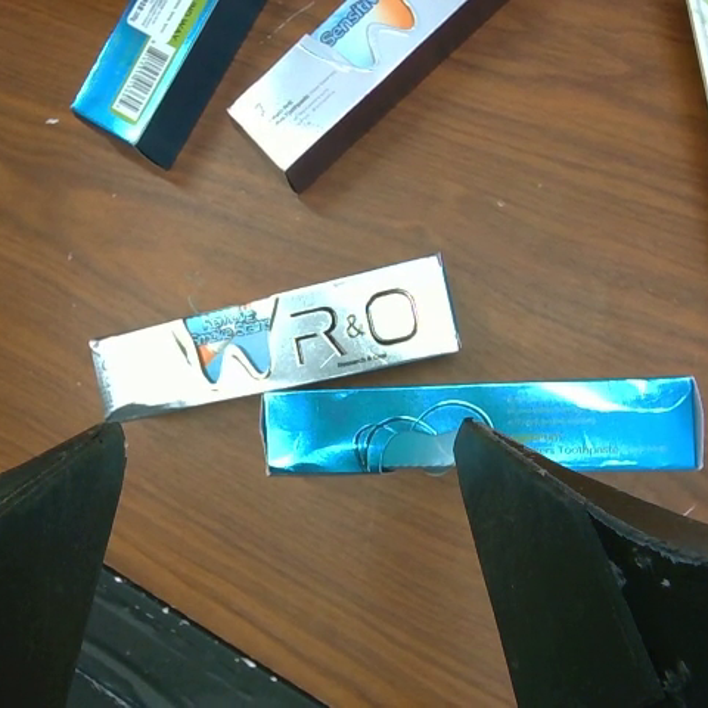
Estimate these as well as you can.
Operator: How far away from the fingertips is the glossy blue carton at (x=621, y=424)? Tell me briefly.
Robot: approx 167 millimetres
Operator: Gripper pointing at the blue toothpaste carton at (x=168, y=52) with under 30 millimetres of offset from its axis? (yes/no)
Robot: No.
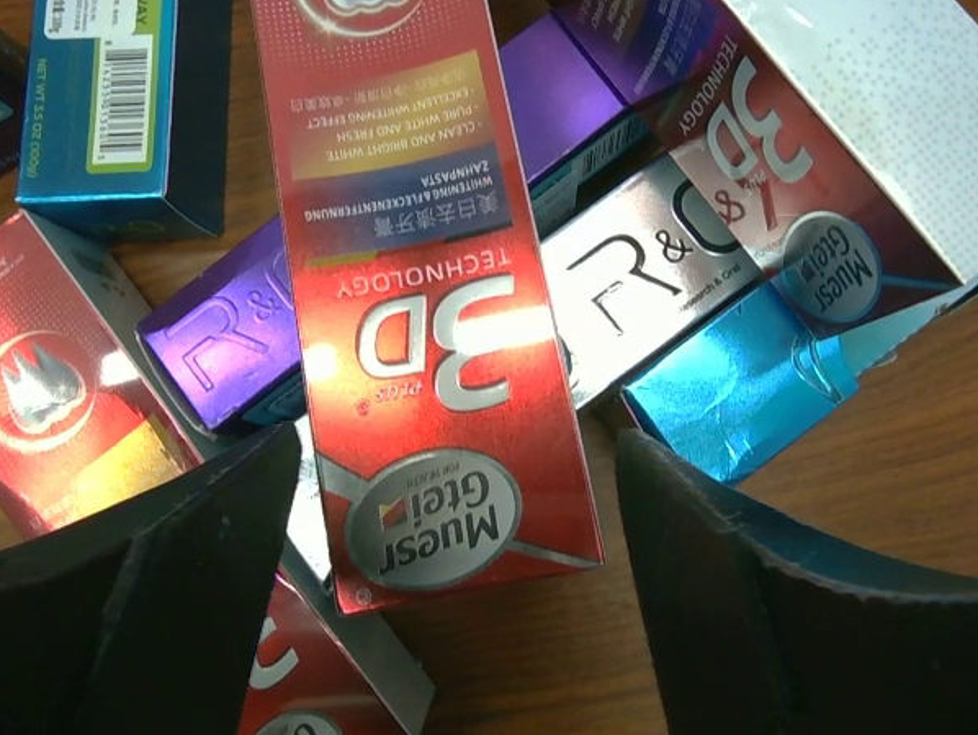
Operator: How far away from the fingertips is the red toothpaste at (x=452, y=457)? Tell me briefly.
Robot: approx 16 millimetres
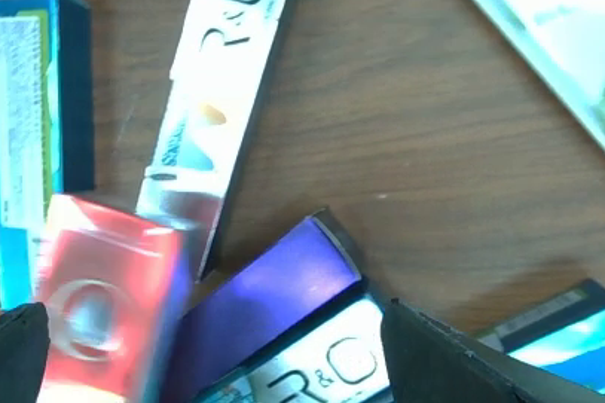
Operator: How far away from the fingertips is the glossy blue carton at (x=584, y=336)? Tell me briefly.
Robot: approx 209 millimetres
